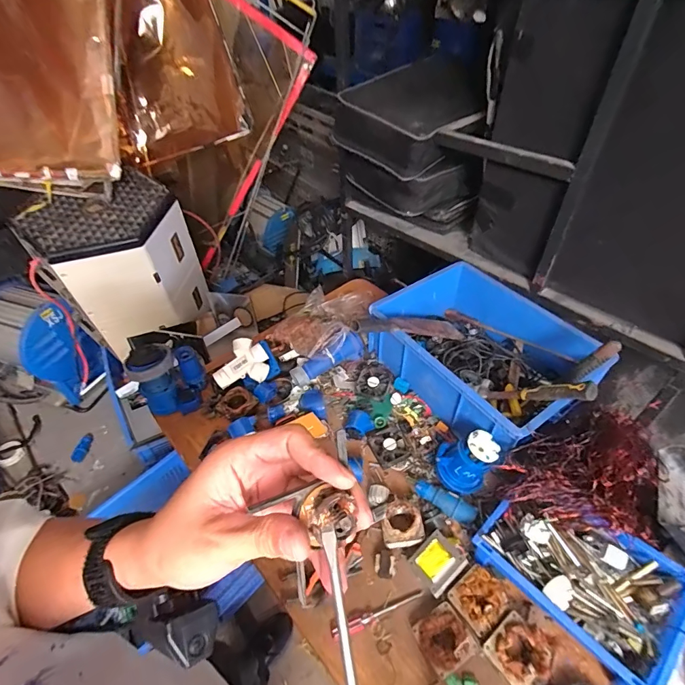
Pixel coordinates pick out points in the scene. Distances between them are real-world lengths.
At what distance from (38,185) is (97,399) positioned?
0.984 meters

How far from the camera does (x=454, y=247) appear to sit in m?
1.230

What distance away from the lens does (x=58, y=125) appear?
49.17 inches

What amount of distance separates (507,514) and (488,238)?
0.735 meters

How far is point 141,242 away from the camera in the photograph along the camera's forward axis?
50.22 inches

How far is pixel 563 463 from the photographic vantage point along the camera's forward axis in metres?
0.735

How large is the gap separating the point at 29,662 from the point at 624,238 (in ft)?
3.646

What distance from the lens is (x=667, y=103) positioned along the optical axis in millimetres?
697

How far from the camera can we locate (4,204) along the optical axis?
1368mm

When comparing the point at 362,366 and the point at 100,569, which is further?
the point at 362,366

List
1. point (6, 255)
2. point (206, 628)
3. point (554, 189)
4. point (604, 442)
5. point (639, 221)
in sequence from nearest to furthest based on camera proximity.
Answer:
point (206, 628) < point (604, 442) < point (639, 221) < point (554, 189) < point (6, 255)

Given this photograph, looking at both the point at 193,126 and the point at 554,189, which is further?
the point at 193,126

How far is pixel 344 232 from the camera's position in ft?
6.215

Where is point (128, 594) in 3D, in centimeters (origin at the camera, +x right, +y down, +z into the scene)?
(-13.0, 15.3, 24.4)

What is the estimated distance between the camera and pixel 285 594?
0.765 metres

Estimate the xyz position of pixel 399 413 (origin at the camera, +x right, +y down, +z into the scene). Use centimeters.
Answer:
(14.4, 17.8, 100.2)

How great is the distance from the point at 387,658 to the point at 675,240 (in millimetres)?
965

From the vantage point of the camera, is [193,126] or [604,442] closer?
[604,442]

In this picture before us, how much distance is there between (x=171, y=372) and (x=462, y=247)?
0.901 metres

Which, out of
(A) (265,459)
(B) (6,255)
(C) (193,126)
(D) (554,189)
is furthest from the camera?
(C) (193,126)

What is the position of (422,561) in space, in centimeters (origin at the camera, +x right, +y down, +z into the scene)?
(14.7, 40.3, 73.7)

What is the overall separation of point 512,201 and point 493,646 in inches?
37.80

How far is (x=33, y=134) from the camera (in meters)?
1.266
